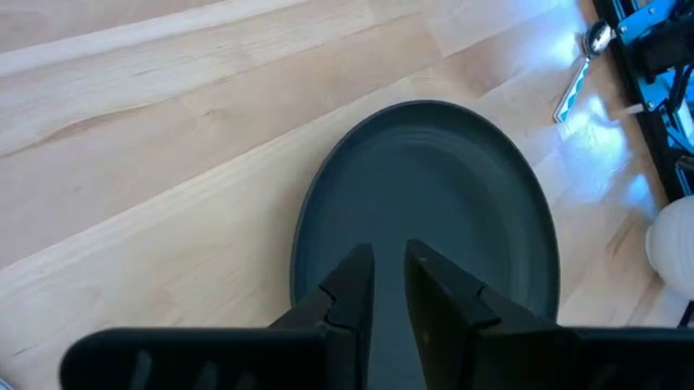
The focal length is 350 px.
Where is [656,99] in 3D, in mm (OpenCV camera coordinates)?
(420, -137, 476)

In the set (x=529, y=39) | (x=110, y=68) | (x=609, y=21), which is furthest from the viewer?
(x=609, y=21)

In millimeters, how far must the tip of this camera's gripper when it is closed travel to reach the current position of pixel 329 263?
135

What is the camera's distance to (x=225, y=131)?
0.22 metres

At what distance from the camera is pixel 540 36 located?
0.40 meters

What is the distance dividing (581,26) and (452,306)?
535mm

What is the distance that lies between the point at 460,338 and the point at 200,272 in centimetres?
18.1

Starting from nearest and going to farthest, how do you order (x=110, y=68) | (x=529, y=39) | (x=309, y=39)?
1. (x=110, y=68)
2. (x=309, y=39)
3. (x=529, y=39)

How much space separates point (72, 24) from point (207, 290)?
0.538 ft

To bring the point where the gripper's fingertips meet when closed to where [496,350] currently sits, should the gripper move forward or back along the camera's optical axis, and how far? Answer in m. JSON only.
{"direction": "back", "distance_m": 0.060}

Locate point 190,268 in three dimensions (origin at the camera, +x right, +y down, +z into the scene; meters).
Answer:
(-0.093, 0.040, 0.203)

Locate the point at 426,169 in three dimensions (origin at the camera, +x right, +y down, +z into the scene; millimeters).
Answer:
(62, -24, 285)

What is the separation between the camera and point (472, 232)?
30.0 cm

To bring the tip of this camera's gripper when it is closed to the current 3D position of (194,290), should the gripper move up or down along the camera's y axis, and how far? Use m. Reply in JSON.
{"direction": "down", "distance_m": 0.034}

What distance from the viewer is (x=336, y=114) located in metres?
0.26

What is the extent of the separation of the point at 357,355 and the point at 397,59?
0.28m

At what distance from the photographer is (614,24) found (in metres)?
0.46

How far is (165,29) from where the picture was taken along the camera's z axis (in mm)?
210

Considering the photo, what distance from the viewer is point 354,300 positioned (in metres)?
0.07

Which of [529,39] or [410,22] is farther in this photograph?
[529,39]

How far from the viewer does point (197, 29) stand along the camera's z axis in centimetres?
22.0

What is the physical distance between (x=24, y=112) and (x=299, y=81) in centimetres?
15.3

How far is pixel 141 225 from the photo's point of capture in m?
0.19

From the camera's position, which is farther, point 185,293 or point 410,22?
point 410,22

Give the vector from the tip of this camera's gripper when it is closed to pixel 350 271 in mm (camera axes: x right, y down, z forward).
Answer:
(-10, -2, -27)

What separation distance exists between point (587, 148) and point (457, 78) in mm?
218

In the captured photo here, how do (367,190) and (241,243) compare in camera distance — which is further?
(367,190)
